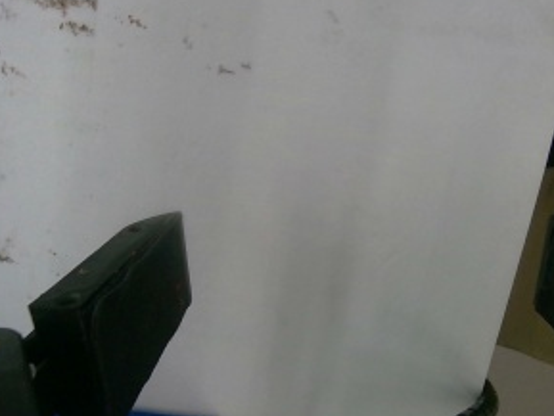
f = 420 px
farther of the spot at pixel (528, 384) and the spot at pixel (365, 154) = The spot at pixel (528, 384)
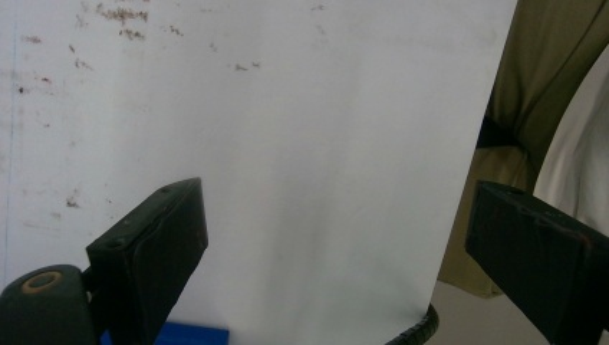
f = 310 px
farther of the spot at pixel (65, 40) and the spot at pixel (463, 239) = The spot at pixel (463, 239)
